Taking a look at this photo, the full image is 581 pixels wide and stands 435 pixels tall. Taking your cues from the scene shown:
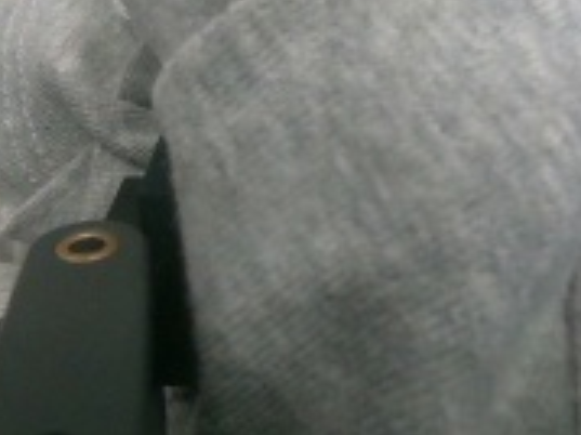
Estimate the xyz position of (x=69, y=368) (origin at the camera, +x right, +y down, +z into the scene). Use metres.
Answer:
(-0.020, 0.014, 0.064)

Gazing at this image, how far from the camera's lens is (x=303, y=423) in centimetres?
7.5

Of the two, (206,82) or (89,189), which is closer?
(206,82)

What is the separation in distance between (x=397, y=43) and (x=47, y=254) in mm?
45

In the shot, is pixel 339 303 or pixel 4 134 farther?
pixel 4 134

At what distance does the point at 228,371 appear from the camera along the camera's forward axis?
7.8cm

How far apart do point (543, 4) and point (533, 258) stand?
0.085ft

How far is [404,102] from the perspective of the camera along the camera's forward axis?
0.071 meters

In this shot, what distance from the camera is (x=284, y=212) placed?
75 millimetres

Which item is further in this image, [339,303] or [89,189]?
[89,189]

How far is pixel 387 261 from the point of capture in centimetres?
7.0

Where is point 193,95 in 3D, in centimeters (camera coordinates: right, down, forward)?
(-1.1, -1.4, 8.1)

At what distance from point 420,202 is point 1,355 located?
1.66 inches

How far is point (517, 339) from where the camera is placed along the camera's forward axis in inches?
2.92

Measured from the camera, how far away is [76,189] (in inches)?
4.84

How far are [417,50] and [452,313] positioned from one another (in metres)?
0.027

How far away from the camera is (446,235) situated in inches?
2.73

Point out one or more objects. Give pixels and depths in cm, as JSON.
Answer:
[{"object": "grey cloth", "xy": [426, 173], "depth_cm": 7.0}]
